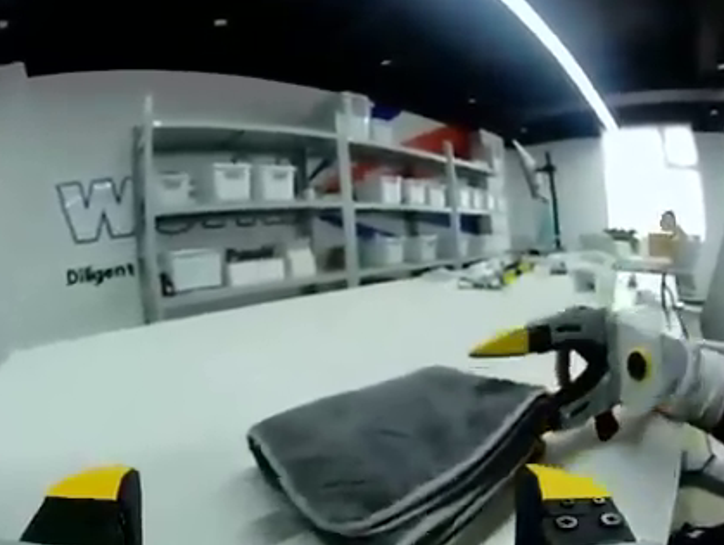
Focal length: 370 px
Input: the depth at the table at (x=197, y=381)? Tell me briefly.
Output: The table at (x=197, y=381) sits 0.49 meters from the camera.
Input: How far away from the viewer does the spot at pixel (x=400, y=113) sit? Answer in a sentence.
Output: From the viewpoint of this photo, the spot at pixel (x=400, y=113) is 4.28 meters away.
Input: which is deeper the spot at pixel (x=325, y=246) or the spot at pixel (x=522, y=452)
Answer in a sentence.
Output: Between the spot at pixel (x=522, y=452) and the spot at pixel (x=325, y=246), the one that lies farther from the camera is the spot at pixel (x=325, y=246).
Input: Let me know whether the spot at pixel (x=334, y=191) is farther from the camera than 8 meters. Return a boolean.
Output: False
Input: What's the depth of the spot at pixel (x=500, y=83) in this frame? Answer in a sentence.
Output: From where the picture was taken, the spot at pixel (x=500, y=83) is about 3.75 meters away.
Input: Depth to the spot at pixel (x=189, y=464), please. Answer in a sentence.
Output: By my estimate, the spot at pixel (x=189, y=464) is 0.27 meters from the camera.
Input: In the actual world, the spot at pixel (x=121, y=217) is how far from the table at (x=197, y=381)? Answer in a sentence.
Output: In the real scene, the spot at pixel (x=121, y=217) and the table at (x=197, y=381) are separated by 2.38 meters, point to point.
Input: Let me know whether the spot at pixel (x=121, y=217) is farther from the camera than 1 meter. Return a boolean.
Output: True
